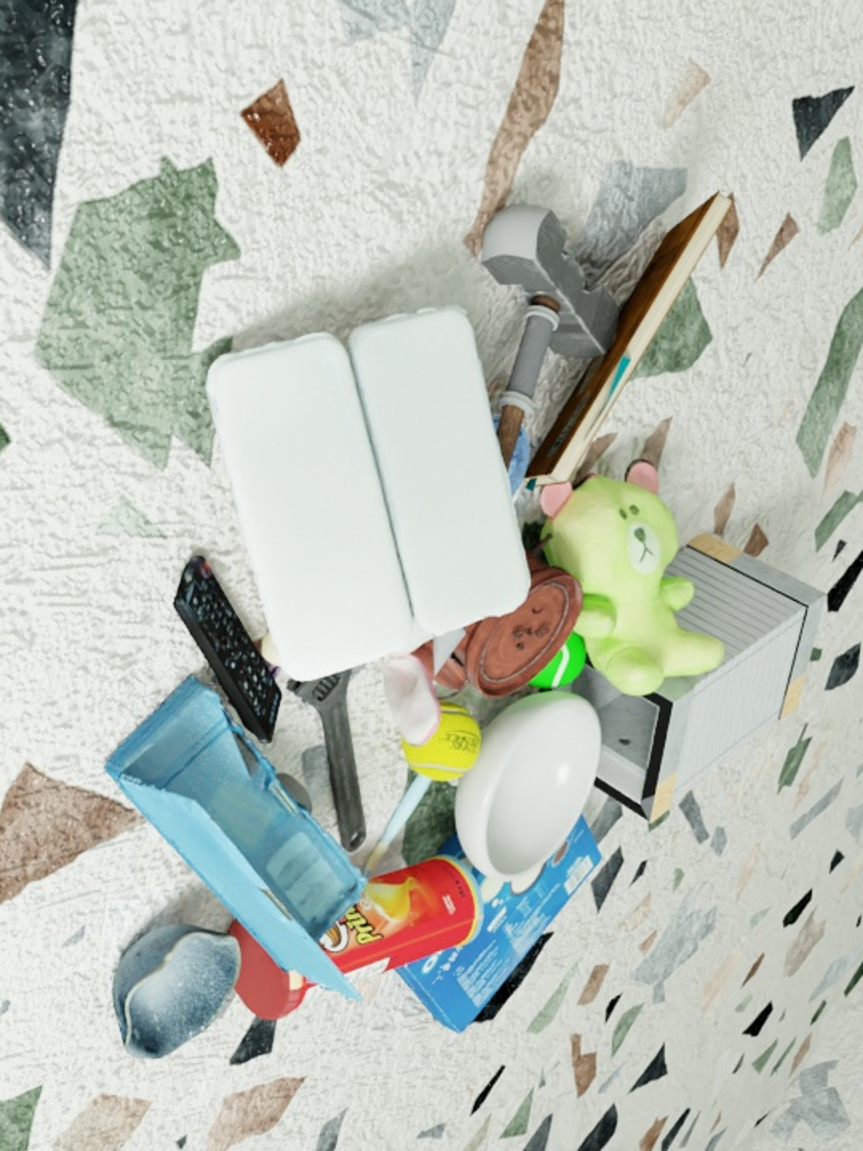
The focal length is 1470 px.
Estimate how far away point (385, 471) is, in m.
0.899
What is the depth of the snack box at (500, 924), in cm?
142.9
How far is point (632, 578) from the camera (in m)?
1.196
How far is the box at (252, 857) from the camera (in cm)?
100.6
